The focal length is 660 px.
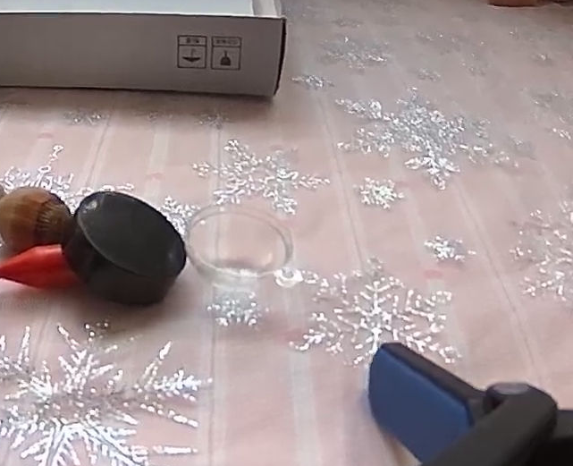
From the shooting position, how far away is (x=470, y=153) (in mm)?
264

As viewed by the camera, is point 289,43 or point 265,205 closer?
point 265,205

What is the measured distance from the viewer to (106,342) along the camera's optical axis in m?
0.16

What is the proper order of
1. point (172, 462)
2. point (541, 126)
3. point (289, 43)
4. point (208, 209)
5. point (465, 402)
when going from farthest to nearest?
1. point (289, 43)
2. point (541, 126)
3. point (208, 209)
4. point (172, 462)
5. point (465, 402)

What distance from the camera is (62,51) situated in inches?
10.24

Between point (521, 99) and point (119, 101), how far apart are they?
19.4 centimetres

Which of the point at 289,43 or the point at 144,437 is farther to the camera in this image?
the point at 289,43

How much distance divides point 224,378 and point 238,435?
0.057ft

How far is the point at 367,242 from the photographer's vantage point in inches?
8.25

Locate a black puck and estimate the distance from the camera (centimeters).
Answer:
(127, 249), 16.8 centimeters

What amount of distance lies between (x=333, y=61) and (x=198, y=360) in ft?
0.68

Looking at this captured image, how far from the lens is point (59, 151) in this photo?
0.760ft

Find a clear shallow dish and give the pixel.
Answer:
[242,246]

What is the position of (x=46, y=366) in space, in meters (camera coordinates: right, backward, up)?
(-0.057, -0.153, -0.033)

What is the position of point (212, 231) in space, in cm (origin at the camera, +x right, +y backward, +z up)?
(-2.3, -20.6, 0.1)

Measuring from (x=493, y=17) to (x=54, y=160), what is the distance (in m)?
0.32

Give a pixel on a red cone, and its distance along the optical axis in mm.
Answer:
(34, 266), 166 mm

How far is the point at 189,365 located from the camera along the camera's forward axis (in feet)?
0.53

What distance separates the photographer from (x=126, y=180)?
0.22 meters

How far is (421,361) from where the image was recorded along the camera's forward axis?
0.421 ft
